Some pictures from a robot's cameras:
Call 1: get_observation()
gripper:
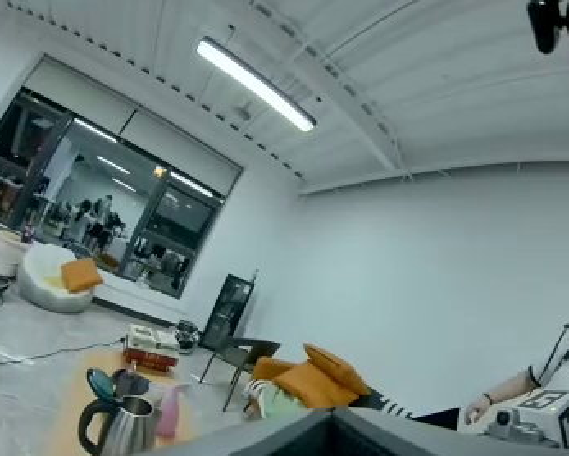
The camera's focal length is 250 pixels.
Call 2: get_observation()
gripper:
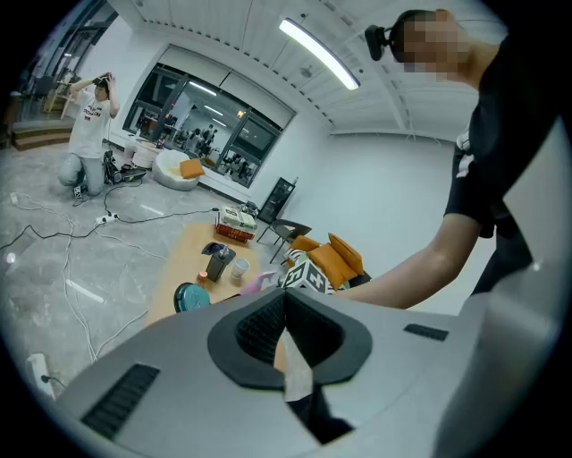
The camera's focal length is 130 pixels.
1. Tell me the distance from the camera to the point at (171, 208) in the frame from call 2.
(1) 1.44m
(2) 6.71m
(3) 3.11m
1
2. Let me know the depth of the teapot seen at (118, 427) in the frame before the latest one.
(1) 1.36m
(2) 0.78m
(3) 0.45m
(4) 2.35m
3
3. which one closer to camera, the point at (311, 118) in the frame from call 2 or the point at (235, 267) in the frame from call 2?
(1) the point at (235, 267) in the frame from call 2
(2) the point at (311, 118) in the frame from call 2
1
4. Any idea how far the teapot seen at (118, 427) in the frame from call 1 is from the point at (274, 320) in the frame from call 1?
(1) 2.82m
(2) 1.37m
1
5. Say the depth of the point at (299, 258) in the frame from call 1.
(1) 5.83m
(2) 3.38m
2
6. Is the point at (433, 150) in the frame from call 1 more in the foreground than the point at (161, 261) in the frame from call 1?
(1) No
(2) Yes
2
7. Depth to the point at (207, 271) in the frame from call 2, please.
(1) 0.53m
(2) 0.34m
1
